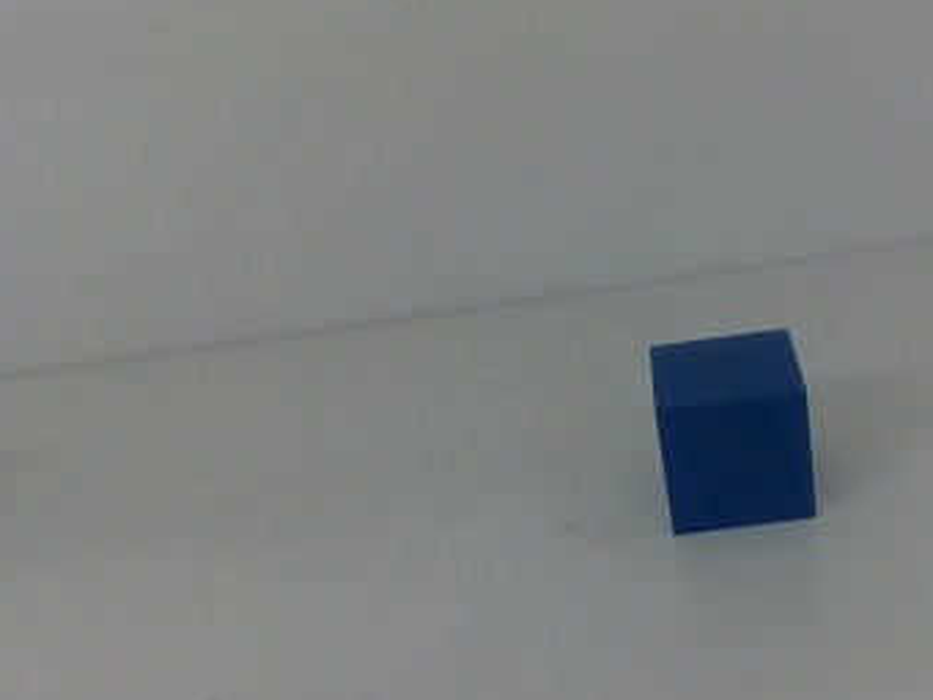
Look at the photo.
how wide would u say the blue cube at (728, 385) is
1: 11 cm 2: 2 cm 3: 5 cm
3
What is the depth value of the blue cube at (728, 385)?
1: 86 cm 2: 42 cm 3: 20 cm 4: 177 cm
2
